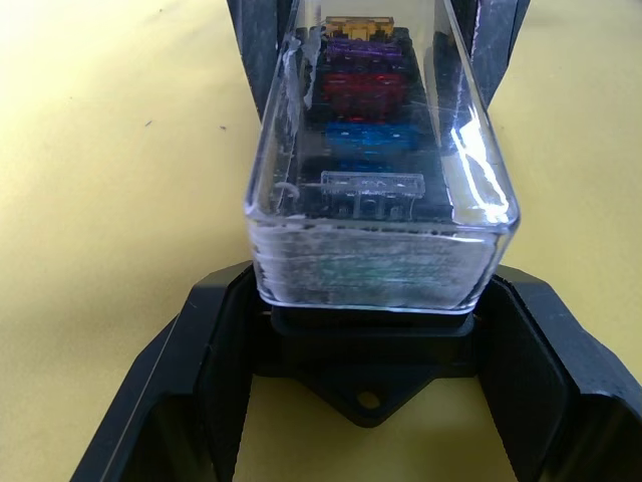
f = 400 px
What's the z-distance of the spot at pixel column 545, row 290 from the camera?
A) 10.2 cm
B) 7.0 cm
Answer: B)
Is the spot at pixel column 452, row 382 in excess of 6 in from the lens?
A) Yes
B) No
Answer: B)
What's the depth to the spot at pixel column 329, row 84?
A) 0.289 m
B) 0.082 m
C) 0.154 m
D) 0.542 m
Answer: B)
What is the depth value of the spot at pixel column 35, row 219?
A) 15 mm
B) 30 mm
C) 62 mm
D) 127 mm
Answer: D)
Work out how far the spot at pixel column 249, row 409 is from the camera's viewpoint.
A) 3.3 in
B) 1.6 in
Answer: A)
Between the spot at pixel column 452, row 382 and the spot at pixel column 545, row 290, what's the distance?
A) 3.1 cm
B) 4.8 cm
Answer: A)
